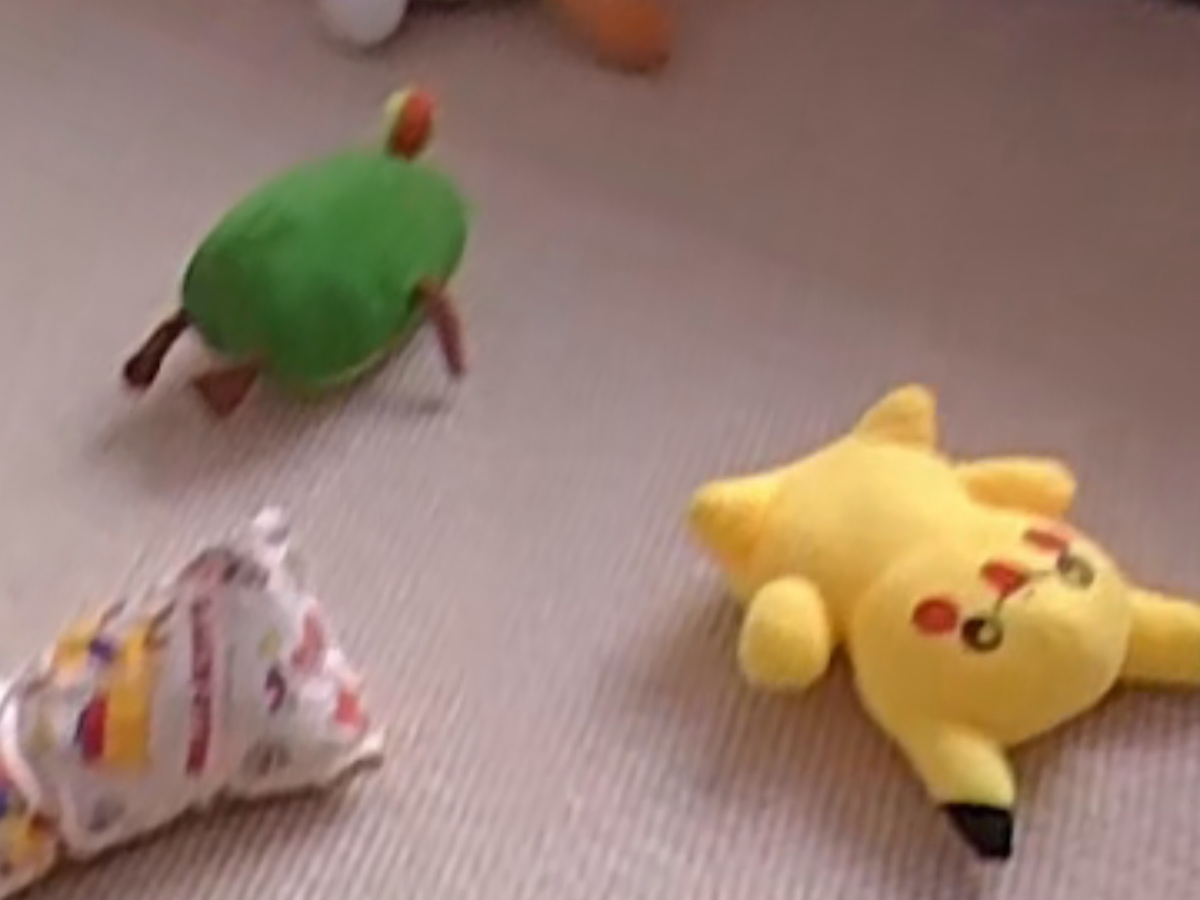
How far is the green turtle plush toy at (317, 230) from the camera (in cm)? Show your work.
Edges: (122, 368), (466, 368)
Physical span ≈ 18.8 cm
Span in the image = 466 - 122 = 344 px
Focal length ≈ 2090 px
Depth = focal length × physical span / span in the image = 2090 × 18.8 / 344 = 114.2 cm
